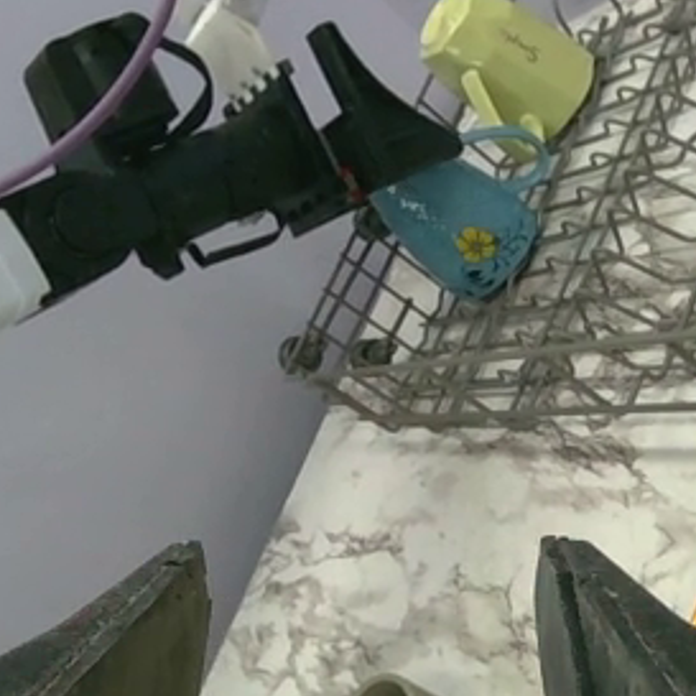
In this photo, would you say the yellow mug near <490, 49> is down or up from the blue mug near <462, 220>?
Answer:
Up
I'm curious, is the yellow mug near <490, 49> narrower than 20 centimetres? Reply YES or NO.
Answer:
YES
